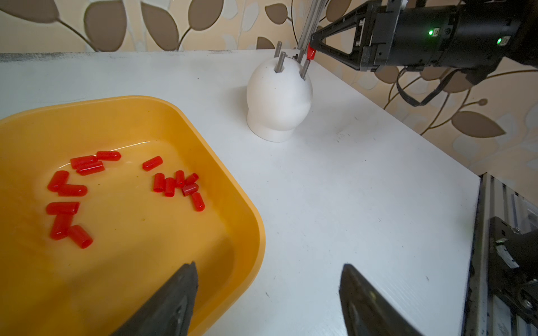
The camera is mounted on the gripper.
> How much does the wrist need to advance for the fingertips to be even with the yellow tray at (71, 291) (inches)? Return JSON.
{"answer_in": 1.4}
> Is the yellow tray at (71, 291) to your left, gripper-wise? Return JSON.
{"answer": true}
